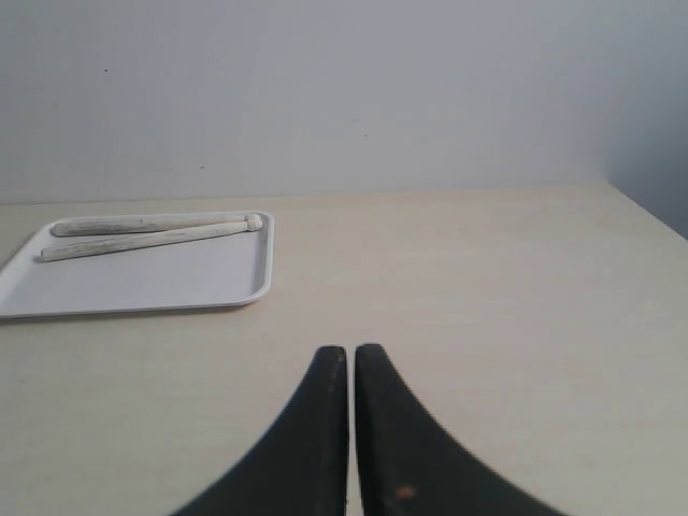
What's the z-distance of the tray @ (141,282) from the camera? I'd say 520 mm.
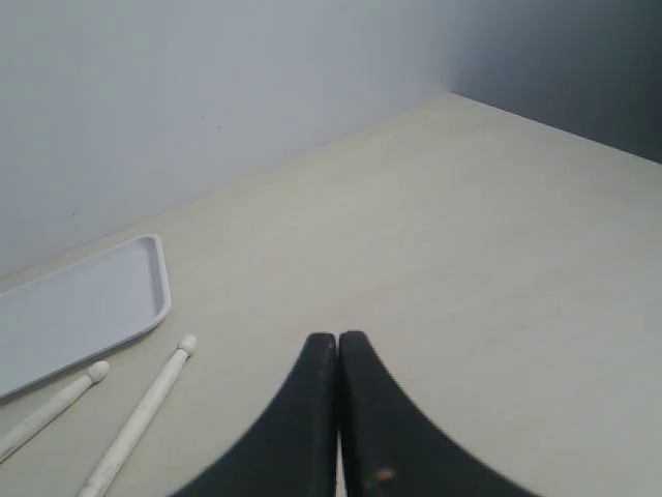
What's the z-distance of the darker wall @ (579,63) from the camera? I'd say 785 mm.
